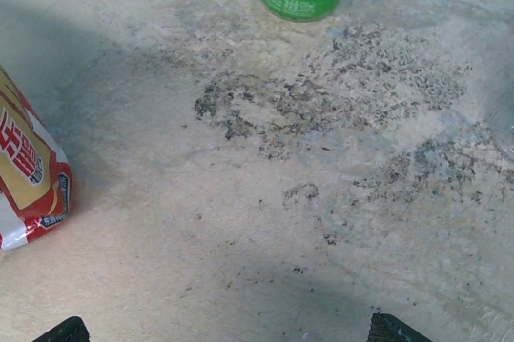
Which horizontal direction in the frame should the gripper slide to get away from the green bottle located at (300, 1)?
left
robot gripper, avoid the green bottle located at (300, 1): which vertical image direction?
down
